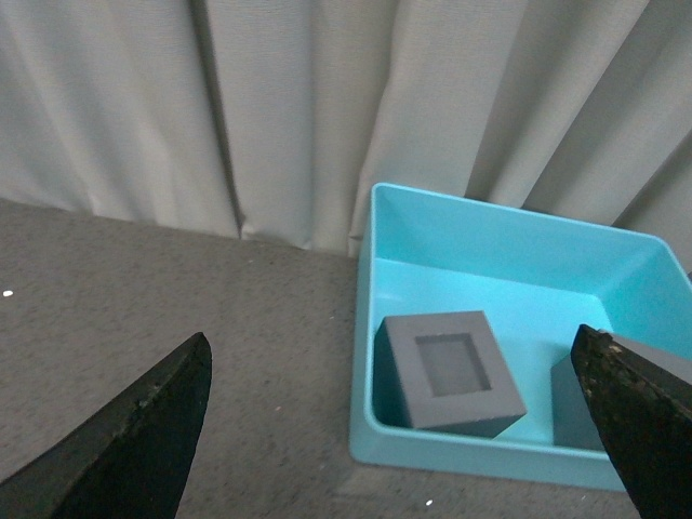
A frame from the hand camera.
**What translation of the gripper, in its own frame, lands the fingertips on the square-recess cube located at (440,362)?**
right 6.4 cm, down 16.5 cm, forward 17.3 cm

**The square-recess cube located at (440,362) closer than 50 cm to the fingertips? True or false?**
true

